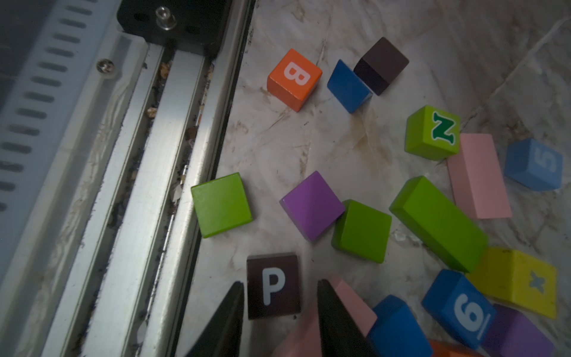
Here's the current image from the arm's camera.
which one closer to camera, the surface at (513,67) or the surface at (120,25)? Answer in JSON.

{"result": "surface at (120,25)"}

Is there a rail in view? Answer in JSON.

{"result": true}

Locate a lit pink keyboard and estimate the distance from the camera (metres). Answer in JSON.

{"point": null, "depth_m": null}

